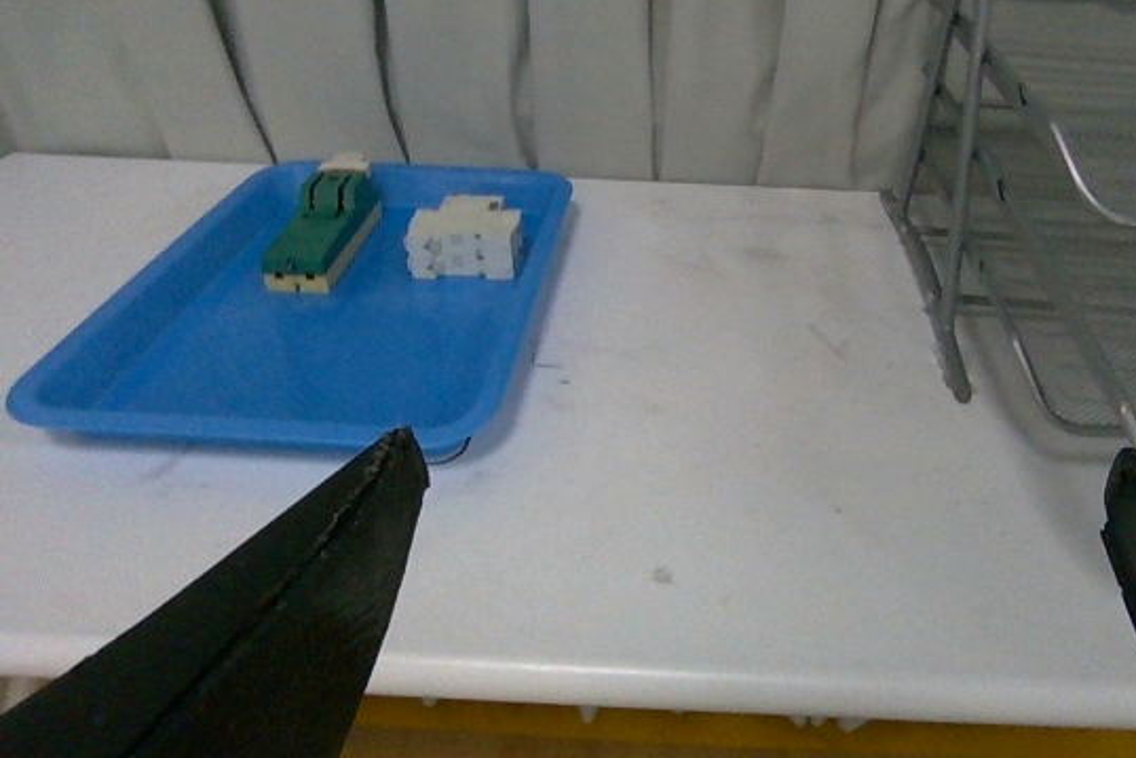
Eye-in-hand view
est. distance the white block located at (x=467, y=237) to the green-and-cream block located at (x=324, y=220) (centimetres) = 12.2
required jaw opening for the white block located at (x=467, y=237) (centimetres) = 8.1
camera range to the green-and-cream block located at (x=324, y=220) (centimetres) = 62.5
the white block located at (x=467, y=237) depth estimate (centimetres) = 59.0
